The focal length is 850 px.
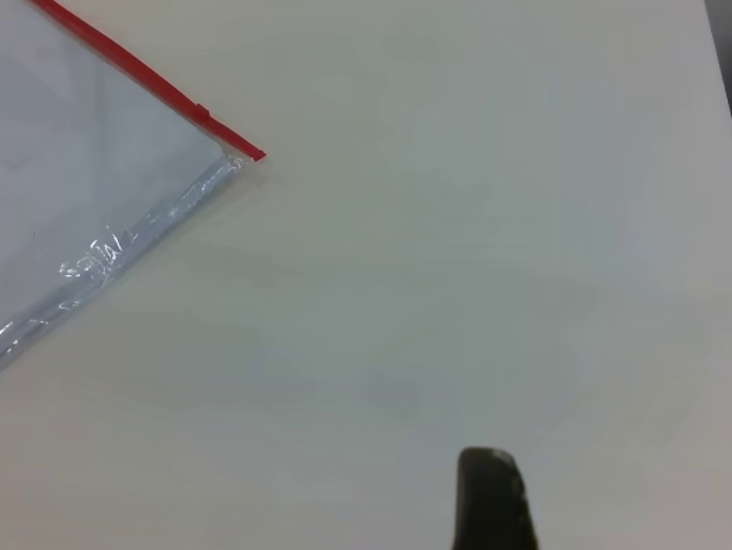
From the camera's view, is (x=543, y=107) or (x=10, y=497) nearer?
(x=10, y=497)

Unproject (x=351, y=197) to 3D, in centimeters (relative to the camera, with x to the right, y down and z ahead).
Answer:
(-1.0, -5.1, 56.1)

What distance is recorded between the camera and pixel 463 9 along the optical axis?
662mm

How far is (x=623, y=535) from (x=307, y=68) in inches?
14.66

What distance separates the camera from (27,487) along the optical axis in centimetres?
44.9

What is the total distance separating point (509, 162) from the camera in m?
0.59

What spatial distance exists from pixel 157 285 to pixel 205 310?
0.112 ft

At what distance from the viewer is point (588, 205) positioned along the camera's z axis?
0.57 meters

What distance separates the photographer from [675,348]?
526mm

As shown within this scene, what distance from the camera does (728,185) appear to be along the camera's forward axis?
596mm

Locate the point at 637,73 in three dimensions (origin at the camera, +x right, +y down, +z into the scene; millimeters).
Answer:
(201, -149, 642)

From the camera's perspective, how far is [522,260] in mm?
548

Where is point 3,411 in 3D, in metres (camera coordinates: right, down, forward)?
(-0.199, 0.075, 0.468)

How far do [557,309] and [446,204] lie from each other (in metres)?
0.10

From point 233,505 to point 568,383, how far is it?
0.674 ft

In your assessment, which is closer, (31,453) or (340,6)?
(31,453)

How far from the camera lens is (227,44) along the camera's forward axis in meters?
0.62

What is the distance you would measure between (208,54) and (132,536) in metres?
0.34

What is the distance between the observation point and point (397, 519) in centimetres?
45.7

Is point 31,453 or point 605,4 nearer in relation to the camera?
point 31,453

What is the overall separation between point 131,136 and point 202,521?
262 millimetres
